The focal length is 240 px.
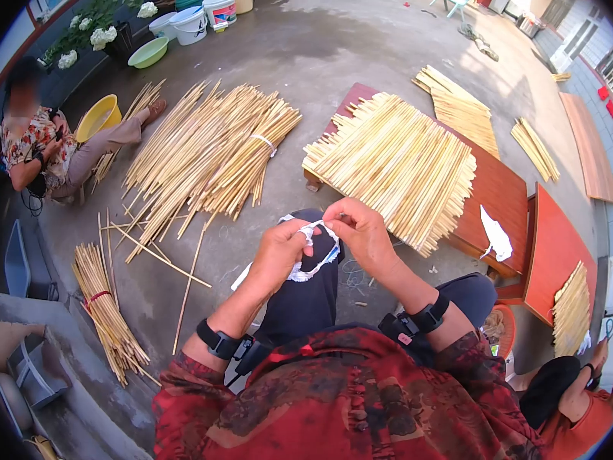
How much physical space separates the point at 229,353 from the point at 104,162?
1.279 metres

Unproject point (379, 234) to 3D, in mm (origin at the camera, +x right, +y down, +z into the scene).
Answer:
(94, 5, 293)

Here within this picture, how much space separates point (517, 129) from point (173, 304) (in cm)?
213.1

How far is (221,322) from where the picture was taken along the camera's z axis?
0.276 m

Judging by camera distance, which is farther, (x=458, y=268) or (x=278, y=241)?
(x=458, y=268)

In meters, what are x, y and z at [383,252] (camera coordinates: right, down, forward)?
(0.098, 0.029, 0.290)

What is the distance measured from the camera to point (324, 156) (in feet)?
2.206

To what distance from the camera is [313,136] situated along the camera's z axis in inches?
36.83

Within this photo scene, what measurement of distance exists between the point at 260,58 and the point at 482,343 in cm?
154.3

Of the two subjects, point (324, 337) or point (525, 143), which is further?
point (525, 143)

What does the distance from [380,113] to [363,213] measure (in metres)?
0.603

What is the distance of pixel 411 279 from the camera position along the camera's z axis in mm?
289

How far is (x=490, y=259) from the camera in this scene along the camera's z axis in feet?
2.099

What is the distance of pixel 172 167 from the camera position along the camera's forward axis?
842 millimetres

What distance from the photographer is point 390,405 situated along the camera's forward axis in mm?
170

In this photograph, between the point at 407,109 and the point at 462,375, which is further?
the point at 407,109

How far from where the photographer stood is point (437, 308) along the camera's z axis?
10.69 inches

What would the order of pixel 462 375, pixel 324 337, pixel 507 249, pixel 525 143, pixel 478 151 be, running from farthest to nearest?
pixel 525 143 > pixel 478 151 > pixel 507 249 > pixel 324 337 > pixel 462 375

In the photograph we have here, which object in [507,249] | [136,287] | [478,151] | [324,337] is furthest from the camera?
[136,287]

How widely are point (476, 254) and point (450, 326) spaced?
54.9cm

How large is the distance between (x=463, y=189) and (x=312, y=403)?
76.9 centimetres

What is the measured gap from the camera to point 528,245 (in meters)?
0.608

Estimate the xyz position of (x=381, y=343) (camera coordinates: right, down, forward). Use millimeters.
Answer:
(133, 205, 374)
